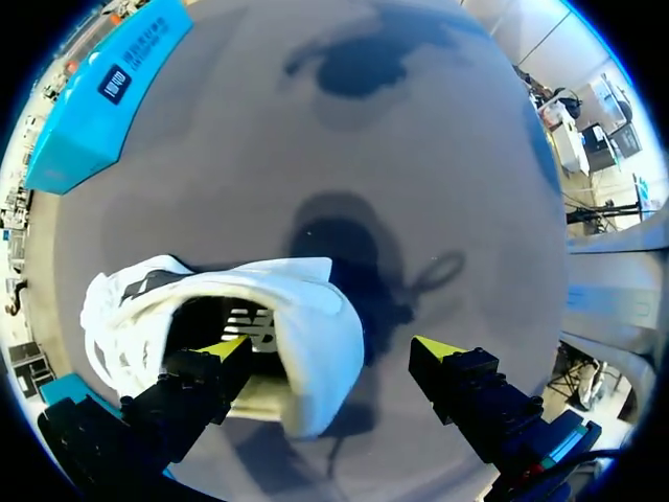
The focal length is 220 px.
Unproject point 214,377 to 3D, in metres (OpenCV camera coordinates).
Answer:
(-0.041, 0.043, 0.061)

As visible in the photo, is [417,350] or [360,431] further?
[360,431]

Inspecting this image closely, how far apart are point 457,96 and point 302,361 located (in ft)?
0.980

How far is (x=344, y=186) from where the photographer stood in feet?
0.581

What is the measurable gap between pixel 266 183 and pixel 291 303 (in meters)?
0.129

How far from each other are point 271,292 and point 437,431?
0.816ft

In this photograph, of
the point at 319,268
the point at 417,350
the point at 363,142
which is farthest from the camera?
the point at 363,142

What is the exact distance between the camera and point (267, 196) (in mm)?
176

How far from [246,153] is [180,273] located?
121mm

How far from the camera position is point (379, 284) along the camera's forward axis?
0.175 metres

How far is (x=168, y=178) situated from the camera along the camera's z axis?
0.577ft

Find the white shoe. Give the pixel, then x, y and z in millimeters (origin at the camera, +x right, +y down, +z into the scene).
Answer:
(260,334), at (-47, 50, 131)

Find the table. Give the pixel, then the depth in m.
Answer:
(440, 145), 0.179 m

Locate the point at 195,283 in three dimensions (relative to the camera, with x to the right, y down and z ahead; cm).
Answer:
(-6.8, 1.4, 9.4)

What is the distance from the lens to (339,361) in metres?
0.078

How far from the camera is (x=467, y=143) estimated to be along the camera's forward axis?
180 mm

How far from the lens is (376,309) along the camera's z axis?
175mm

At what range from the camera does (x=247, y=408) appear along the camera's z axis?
8.6 centimetres

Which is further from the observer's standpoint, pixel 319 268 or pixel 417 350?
pixel 319 268
